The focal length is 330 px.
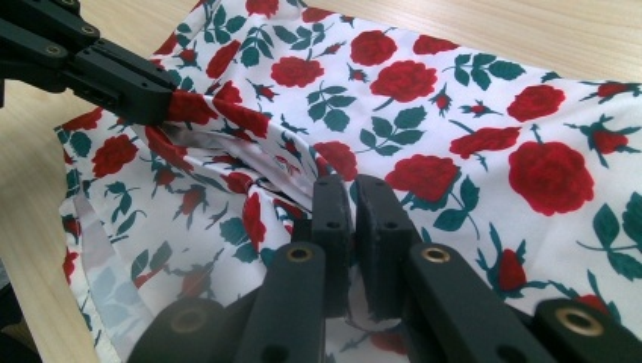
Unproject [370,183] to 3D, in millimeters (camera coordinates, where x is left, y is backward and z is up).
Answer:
(-15, -103, -1)

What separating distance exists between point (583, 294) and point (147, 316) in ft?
0.60

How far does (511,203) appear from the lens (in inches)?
5.51

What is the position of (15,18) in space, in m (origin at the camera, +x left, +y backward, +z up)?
(0.144, -0.155, 0.077)

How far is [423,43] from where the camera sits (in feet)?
0.71

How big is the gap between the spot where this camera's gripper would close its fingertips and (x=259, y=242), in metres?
0.06

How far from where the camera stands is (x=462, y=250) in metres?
0.14

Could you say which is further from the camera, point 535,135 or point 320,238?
point 535,135

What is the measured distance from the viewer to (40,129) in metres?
0.26

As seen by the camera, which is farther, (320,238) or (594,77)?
(594,77)

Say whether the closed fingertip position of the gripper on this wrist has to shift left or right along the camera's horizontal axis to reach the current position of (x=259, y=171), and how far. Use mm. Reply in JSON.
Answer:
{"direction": "left", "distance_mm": 42}

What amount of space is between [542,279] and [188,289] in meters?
0.15

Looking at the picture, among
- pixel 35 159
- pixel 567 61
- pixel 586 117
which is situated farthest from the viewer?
pixel 35 159

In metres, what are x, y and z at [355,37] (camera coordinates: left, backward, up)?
(-0.025, -0.241, 0.106)

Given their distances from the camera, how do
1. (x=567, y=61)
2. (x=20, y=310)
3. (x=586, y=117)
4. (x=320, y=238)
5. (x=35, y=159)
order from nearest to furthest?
1. (x=320, y=238)
2. (x=586, y=117)
3. (x=20, y=310)
4. (x=567, y=61)
5. (x=35, y=159)

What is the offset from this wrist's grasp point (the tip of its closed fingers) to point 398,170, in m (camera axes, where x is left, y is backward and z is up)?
(-0.032, -0.060, 0.012)

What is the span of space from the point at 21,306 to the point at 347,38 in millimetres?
259

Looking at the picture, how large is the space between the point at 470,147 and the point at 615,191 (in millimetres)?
61

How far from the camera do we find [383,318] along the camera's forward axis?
80 mm

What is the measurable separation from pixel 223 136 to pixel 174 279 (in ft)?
0.26

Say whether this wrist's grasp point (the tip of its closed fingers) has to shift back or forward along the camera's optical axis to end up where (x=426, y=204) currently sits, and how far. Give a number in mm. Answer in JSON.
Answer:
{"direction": "forward", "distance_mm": 43}

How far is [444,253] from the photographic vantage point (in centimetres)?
7.1

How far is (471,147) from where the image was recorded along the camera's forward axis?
0.17m

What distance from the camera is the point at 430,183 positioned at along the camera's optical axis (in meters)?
0.16

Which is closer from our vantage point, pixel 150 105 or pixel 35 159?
pixel 150 105

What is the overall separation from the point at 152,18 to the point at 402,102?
0.914 ft

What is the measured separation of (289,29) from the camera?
0.870 ft
